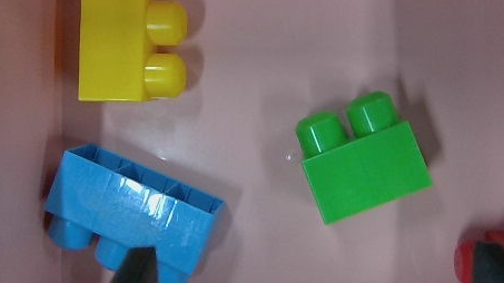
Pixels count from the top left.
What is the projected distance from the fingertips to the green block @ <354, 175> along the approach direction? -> About 121 mm.
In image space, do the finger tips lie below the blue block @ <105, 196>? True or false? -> True.
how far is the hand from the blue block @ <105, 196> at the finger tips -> The blue block @ <105, 196> is 172 mm away.
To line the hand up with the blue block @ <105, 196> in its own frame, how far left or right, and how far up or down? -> Move 108 mm to the left and 26 mm down.
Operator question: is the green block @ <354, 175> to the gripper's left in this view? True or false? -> false
